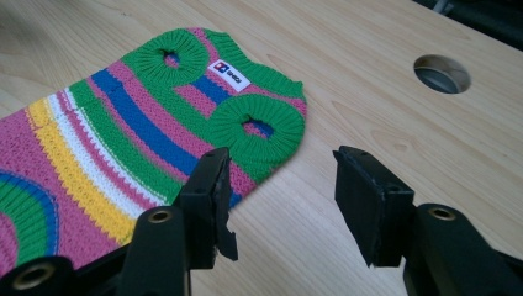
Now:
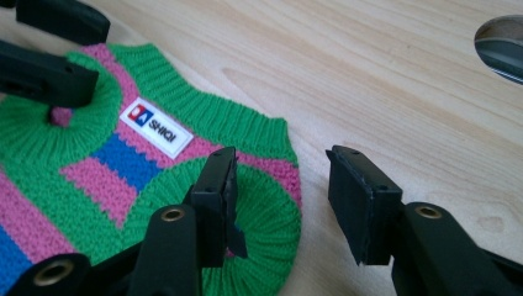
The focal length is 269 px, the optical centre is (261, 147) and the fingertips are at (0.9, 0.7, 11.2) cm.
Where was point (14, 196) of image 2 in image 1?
[147, 96]
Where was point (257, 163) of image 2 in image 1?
[284, 99]
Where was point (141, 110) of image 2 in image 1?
[222, 65]
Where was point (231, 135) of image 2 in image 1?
[271, 85]
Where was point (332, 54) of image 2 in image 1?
[332, 57]
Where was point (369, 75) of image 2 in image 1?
[351, 71]
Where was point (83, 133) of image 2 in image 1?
[185, 72]
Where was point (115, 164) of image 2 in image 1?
[204, 90]
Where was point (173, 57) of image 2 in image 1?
[238, 43]
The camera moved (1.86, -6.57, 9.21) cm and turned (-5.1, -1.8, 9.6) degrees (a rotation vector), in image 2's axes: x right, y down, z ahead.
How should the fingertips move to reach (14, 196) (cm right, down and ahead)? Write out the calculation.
Same point in image 1: (147, 96)
Lens distortion: small
Corrected for the turn = (147, 96) rotated by (5.1, 1.8, -9.6) degrees = (146, 91)
Parallax in x = 146 - 14 = 132 px
Pixels from centre = 146 - 261 = -115 px
Depth = (focal length · move right - pixels from centre · move ahead) / parallax = (269 · 1.86 - (-115) · 9.21) / 132 = (500.34 - (-1059.15)) / 132 = 1559.49 / 132 = 11.8 cm
Right of the camera = (x - centre x) · depth / focal length = (14 - 261) · 11.8 / 269 = -10.8 cm
Down from the camera = (y - centre y) · depth / focal length = (196 - 147) · 11.8 / 269 = 2.1 cm
Offset = (right, down, depth) - fingertips = (-10.8, 2.1, 11.8) - (0.9, 0.7, 11.2) = (-11.7, 1.4, 0.6) cm
Between the fingers? no
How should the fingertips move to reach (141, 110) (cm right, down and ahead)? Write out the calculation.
Same point in image 1: (222, 65)
Lens distortion: small
Corrected for the turn = (222, 65) rotated by (5.1, 1.8, -9.6) degrees = (214, 46)
Parallax in x = 214 - 141 = 73 px
Pixels from centre = 214 - 261 = -47 px
Depth = (focal length · move right - pixels from centre · move ahead) / parallax = (269 · 1.86 - (-47) · 9.21) / 73 = (500.34 - (-432.87)) / 73 = 933.21 / 73 = 12.8 cm
Right of the camera = (x - centre x) · depth / focal length = (141 - 261) · 12.8 / 269 = -5.7 cm
Down from the camera = (y - centre y) · depth / focal length = (110 - 147) · 12.8 / 269 = -1.8 cm
Offset = (right, down, depth) - fingertips = (-5.7, -1.8, 12.8) - (0.9, 0.7, 11.2) = (-6.6, -2.5, 1.6) cm
Between the fingers? no
